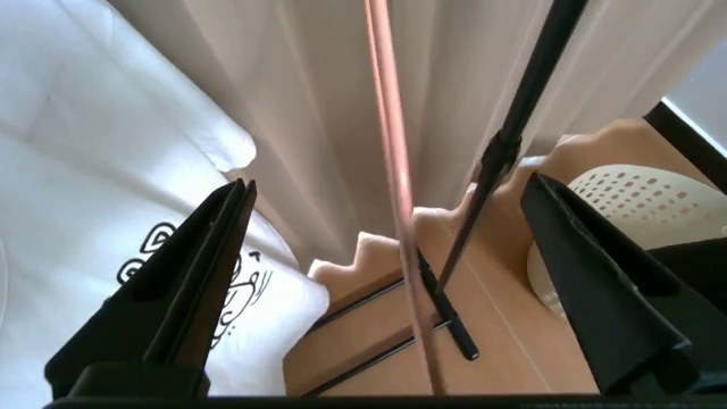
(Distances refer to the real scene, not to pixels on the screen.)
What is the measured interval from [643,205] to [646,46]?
0.41m

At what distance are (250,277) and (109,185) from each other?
0.808 ft

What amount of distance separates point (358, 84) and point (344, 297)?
2.540 feet

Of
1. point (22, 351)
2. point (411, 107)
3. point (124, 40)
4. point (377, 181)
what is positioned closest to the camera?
point (22, 351)

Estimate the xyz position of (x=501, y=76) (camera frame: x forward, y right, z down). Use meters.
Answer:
(0.655, 0.249, -0.225)

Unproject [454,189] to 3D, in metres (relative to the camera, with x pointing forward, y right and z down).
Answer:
(1.071, 0.271, -0.042)

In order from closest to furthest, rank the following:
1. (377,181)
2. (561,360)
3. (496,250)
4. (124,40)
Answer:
(124,40) → (377,181) → (561,360) → (496,250)

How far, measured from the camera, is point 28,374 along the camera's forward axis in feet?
0.81

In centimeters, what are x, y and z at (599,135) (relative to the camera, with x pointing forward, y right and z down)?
(132.7, 85.9, -24.4)

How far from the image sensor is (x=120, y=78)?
30.2 cm

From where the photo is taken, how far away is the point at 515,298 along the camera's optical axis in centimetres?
111.2

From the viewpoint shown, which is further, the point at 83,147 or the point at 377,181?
the point at 377,181

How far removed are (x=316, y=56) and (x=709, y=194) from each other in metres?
0.96

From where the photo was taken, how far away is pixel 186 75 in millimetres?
372

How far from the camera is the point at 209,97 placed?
1.323ft

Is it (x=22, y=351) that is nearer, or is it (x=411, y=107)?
(x=22, y=351)

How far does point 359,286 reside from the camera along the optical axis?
1176mm

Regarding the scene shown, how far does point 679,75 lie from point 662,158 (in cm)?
28.2

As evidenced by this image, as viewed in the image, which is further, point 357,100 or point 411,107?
point 411,107

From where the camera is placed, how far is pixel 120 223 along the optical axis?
0.30 meters

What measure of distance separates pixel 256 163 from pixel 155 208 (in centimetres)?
21.2

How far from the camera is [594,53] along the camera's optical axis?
2.608 ft

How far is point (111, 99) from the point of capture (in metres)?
0.30
